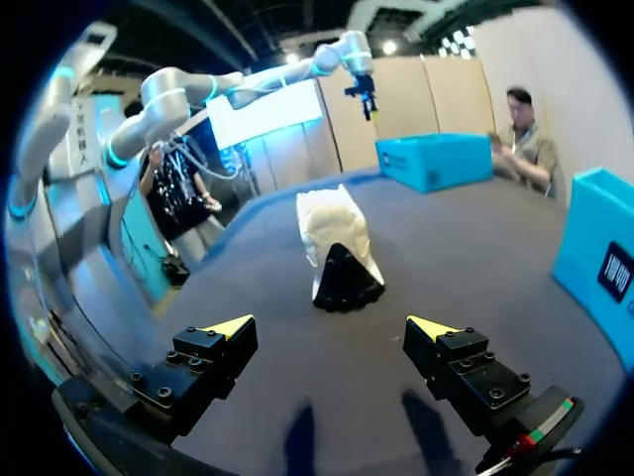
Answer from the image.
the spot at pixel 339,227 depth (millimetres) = 216
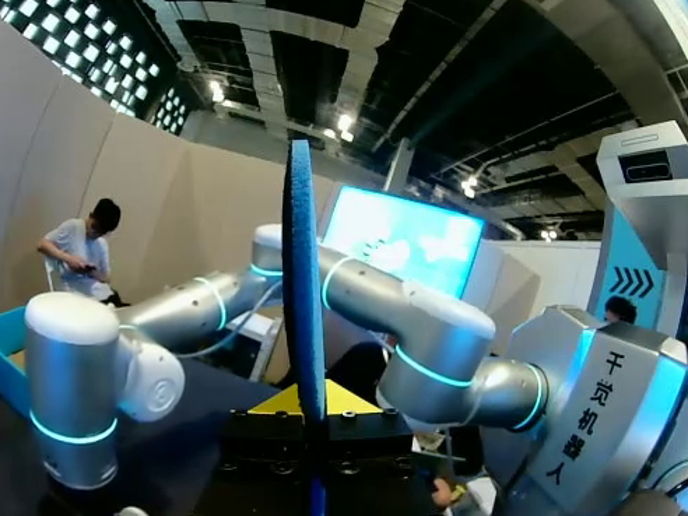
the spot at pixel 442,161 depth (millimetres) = 6343
